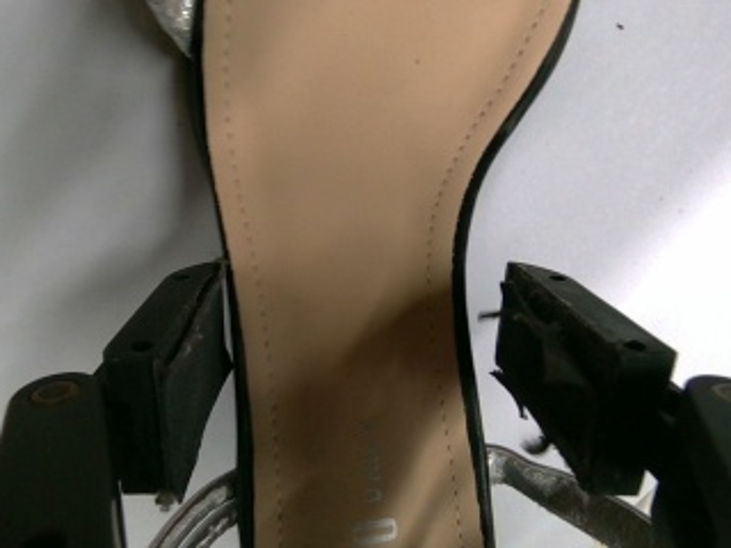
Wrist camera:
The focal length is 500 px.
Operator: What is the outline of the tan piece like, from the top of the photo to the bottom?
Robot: Wide at the top, narrowing lower down
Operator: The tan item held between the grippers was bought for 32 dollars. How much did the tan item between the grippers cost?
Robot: 32 dollars
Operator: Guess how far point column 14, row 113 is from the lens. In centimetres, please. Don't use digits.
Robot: Eleven centimetres
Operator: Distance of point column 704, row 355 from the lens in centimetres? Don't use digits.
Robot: Sixteen centimetres
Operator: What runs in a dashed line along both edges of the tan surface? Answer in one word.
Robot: Stitching
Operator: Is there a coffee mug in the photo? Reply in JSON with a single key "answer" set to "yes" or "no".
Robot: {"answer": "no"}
